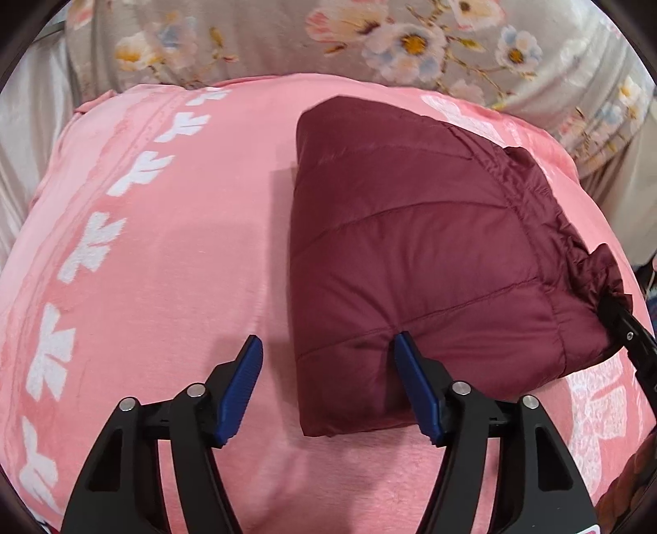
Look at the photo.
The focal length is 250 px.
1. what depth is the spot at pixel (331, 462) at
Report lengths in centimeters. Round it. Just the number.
13
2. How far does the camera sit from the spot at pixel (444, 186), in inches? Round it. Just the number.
6
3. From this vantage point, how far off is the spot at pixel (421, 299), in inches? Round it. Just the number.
5
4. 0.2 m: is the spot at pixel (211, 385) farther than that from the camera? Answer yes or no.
No.
